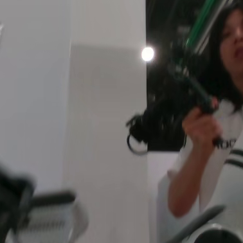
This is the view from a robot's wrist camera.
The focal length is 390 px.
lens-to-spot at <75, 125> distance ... 1.8 m.
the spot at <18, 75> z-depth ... 0.8 m.
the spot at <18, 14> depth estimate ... 0.9 m.
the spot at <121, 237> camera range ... 1.5 m.
